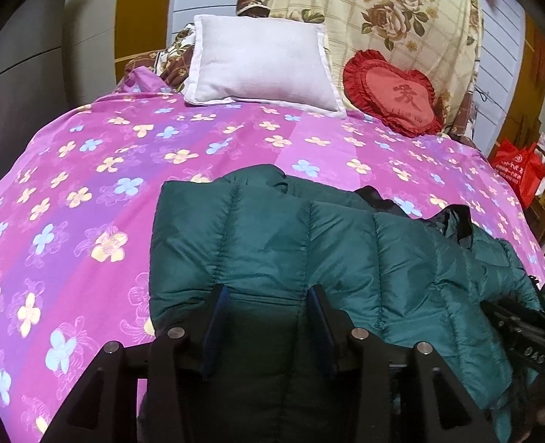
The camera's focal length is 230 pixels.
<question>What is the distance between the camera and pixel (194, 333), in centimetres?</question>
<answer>7.2 centimetres</answer>
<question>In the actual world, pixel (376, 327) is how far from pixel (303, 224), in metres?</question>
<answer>0.072 metres</answer>
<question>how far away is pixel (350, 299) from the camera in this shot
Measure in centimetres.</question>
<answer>10.9 centimetres</answer>
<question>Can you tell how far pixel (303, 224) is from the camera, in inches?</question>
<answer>5.1 inches</answer>
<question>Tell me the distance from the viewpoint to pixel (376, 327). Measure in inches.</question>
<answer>4.0 inches</answer>
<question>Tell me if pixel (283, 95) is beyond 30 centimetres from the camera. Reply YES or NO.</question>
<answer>YES</answer>
